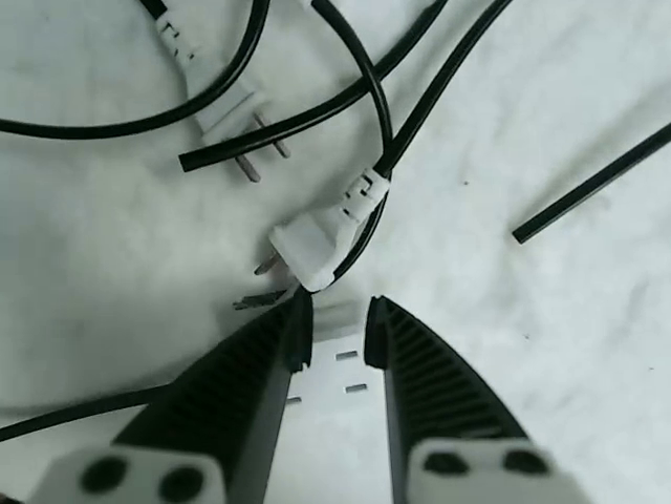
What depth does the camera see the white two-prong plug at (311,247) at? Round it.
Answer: Its depth is about 15 cm.
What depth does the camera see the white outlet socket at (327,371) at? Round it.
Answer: Its depth is about 16 cm.
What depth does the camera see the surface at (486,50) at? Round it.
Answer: Its depth is about 14 cm.
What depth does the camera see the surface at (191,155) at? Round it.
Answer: Its depth is about 13 cm.
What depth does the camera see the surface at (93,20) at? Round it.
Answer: Its depth is about 14 cm.
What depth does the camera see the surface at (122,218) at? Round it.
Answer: Its depth is about 16 cm.
